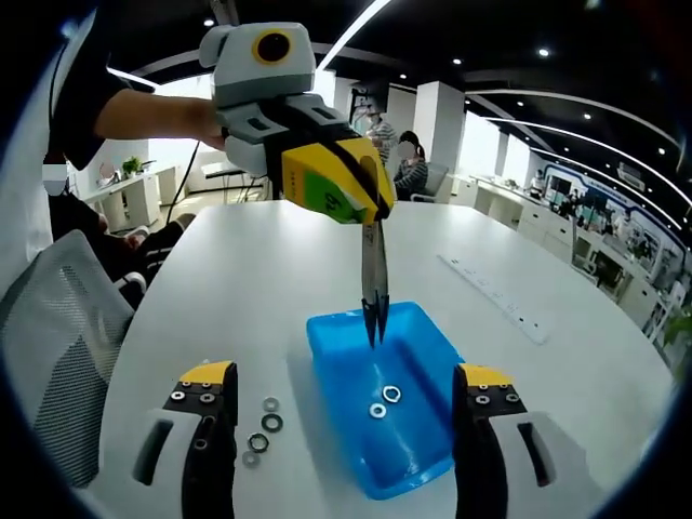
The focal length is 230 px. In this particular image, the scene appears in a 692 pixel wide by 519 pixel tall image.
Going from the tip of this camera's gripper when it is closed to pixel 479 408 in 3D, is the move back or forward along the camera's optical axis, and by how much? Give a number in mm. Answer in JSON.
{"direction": "back", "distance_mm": 39}

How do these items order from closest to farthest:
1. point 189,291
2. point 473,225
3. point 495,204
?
point 189,291 < point 473,225 < point 495,204

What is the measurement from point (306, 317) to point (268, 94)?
245 millimetres

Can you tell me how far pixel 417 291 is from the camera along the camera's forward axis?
0.353 m

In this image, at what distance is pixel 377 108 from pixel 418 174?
2.474 feet

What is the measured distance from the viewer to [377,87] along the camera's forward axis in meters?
1.446

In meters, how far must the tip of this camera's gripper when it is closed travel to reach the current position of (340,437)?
0.087

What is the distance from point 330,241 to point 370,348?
0.287 m

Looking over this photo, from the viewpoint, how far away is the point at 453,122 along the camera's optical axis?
3.403 metres

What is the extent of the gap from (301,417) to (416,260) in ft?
1.195

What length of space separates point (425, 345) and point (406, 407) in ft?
0.223

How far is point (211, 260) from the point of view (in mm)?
373

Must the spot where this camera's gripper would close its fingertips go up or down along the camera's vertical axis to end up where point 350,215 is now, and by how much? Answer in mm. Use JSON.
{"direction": "up", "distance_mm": 82}

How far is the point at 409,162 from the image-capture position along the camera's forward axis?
2.061 meters

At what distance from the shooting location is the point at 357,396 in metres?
0.188

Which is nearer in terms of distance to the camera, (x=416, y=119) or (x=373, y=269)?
(x=373, y=269)

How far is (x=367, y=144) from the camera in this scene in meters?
0.110

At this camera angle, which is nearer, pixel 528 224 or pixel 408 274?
pixel 408 274

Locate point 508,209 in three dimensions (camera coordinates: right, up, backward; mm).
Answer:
(2361, 808, -2675)

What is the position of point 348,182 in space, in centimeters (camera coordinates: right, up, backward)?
(0.0, 3.4, -8.9)

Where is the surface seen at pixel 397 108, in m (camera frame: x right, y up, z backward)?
(1.002, 3.135, -3.753)

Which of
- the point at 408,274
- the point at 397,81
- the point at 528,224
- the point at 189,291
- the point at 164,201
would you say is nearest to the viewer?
the point at 189,291

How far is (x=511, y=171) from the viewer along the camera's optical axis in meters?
4.571

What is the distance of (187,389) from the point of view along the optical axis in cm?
9.1

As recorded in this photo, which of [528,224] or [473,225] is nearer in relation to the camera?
[473,225]

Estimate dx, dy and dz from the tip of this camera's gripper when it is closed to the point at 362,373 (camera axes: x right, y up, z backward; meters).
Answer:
(0.011, -0.048, -0.086)

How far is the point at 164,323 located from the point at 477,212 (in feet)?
3.908
